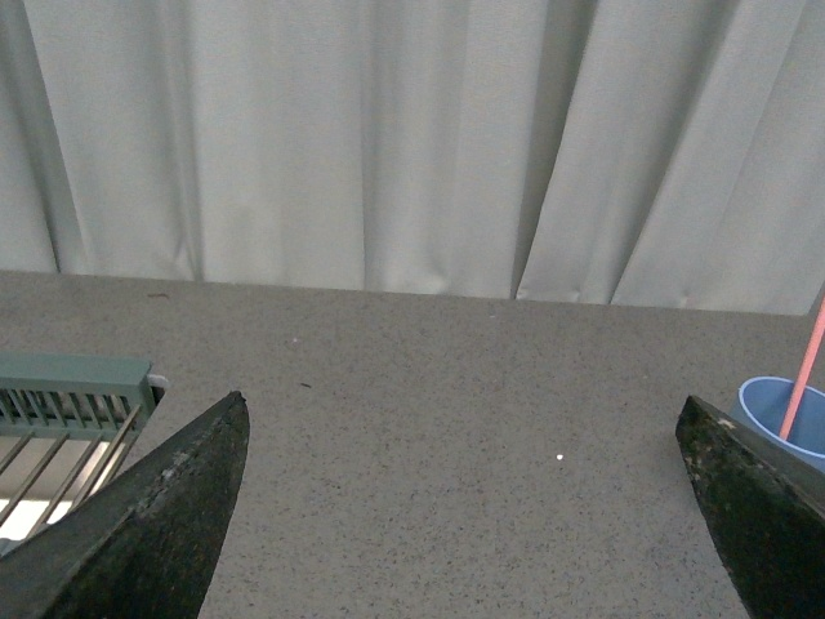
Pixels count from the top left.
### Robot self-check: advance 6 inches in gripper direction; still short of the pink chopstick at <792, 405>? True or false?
True

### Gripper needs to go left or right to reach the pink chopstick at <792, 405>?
Right

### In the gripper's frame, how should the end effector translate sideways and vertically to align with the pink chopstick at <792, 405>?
10.8 inches right, 6.9 inches down

